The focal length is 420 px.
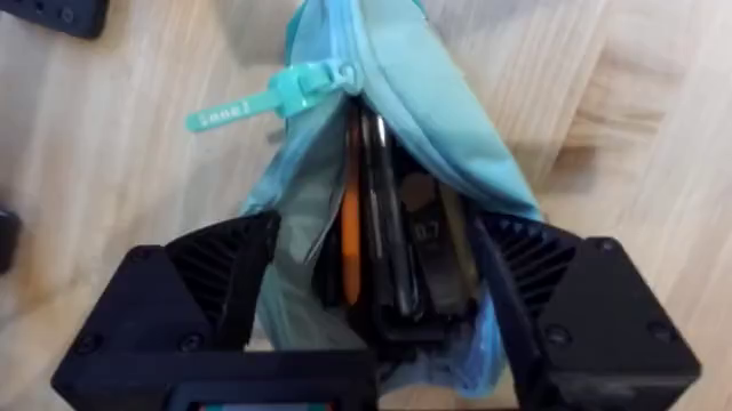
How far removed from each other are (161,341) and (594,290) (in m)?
0.12

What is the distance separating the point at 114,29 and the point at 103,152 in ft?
0.26

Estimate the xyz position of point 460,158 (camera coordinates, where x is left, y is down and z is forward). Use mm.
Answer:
(-37, -17, 173)

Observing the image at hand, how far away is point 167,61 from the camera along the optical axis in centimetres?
26.3

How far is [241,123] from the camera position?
262 millimetres

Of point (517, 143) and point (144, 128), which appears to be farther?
point (144, 128)

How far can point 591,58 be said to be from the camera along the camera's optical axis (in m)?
0.23

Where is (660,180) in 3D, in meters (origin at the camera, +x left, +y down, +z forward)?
(-0.166, -0.011, 0.239)

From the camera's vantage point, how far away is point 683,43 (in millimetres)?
229

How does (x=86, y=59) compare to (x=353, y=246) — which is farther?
(x=86, y=59)

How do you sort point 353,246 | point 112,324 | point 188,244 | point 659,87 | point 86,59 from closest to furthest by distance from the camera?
point 112,324 < point 188,244 < point 353,246 < point 659,87 < point 86,59

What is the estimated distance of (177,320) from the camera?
11.5cm

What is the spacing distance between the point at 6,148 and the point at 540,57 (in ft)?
1.15

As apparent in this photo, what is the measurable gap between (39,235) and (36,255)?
0.048ft

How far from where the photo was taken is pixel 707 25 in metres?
0.23

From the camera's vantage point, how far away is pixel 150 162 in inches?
10.73

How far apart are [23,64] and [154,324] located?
0.868 feet

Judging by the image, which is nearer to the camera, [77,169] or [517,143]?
[517,143]

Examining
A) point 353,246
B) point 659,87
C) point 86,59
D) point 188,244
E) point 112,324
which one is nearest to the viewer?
point 112,324

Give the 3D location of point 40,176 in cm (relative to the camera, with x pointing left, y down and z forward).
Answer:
(22.4, -1.6, 28.3)

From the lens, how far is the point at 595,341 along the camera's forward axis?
0.10 meters

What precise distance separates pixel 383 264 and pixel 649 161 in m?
0.17

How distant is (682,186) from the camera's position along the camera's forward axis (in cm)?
23.8
